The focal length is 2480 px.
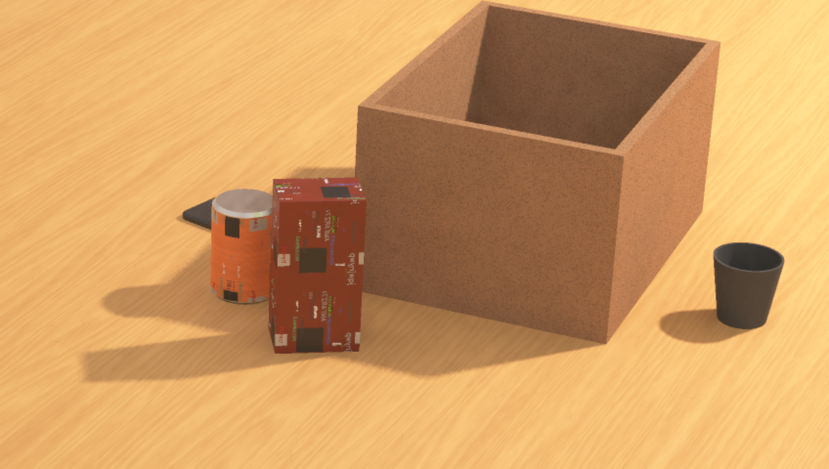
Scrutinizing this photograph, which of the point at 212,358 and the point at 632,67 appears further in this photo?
the point at 632,67

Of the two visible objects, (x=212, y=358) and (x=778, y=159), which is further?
(x=778, y=159)

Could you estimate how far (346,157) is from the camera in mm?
3121

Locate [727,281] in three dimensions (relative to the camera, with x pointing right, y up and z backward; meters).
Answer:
(0.342, -0.052, -2.709)

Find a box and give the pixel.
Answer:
(317, 265)

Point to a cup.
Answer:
(745, 282)

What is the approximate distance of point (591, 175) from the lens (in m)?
2.61

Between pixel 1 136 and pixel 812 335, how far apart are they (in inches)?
41.88

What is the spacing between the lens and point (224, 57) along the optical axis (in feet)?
11.25

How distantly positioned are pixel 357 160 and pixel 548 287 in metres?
0.25

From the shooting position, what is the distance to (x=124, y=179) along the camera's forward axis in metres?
3.02

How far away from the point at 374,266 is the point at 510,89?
15.58 inches

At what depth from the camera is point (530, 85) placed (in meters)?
3.03

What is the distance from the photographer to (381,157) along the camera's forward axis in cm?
269.5

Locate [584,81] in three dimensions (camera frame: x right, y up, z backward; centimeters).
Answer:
(20.5, 18.5, -300.1)

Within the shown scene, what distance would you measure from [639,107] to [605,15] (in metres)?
0.71

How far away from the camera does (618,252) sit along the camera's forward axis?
8.693 feet

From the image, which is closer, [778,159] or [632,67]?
[632,67]

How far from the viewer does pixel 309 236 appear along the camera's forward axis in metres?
2.57
